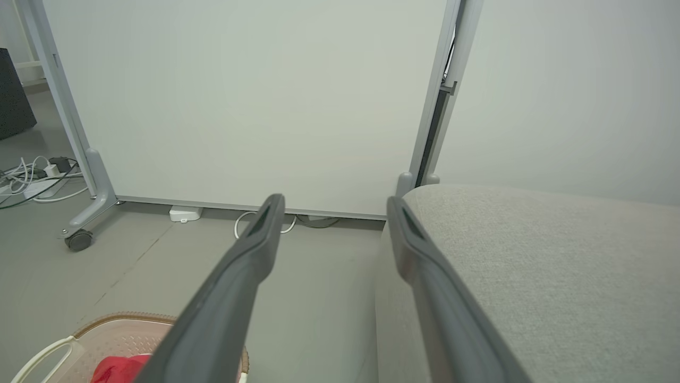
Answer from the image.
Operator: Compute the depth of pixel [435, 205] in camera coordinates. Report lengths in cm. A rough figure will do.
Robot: 42 centimeters or so.
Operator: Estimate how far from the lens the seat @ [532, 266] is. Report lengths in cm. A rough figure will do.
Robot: Estimated at 28 centimeters.
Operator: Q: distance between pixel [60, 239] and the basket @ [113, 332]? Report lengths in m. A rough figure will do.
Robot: 0.59 meters
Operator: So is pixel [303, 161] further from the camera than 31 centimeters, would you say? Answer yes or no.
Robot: yes
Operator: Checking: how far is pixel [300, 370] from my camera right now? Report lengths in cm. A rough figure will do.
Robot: Estimated at 50 centimeters.
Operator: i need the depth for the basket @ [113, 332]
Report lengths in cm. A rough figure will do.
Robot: That's 41 centimeters.
